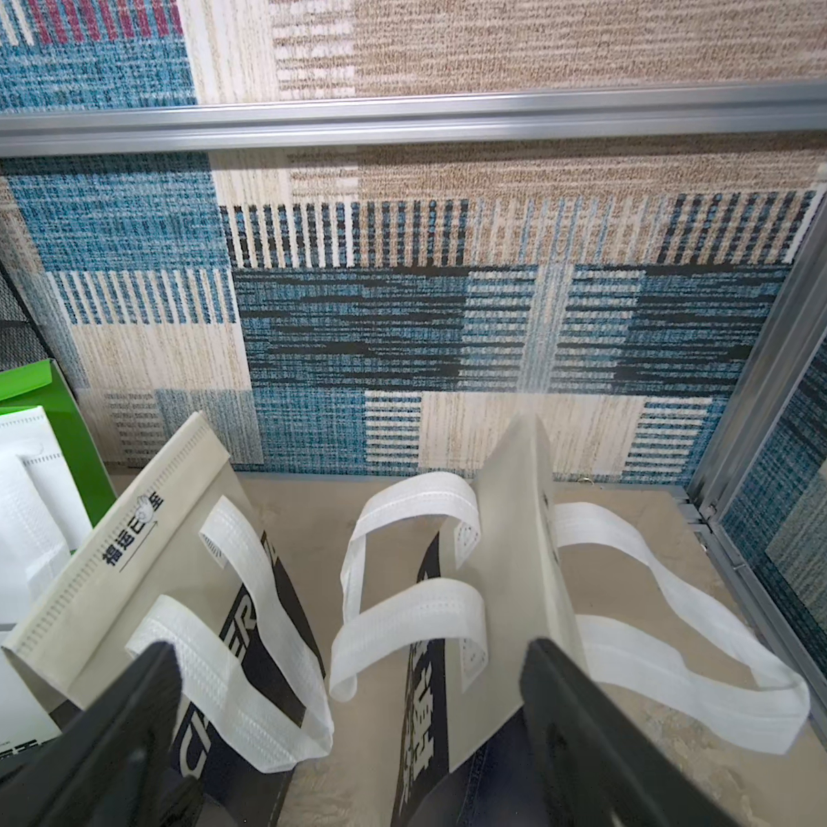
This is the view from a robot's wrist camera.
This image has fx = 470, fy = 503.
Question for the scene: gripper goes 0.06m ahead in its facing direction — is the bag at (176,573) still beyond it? yes
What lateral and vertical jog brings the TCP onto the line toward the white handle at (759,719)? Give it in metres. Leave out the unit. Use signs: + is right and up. (0.18, -0.11)
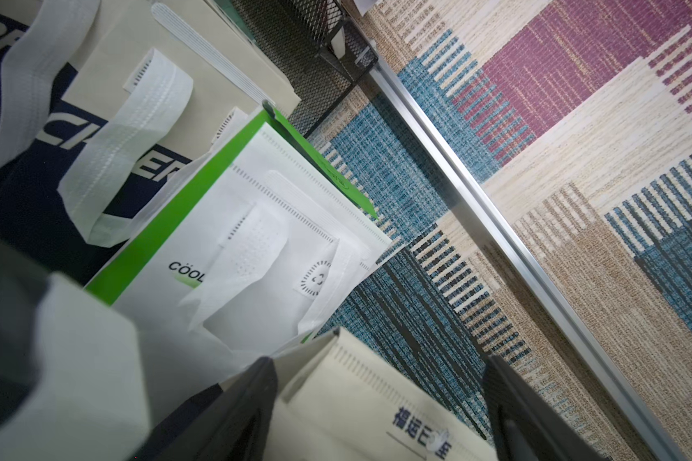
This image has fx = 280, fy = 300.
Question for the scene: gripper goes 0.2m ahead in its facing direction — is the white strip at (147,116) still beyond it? no
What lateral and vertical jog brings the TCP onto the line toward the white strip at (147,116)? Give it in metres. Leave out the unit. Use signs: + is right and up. (-0.14, 0.07)
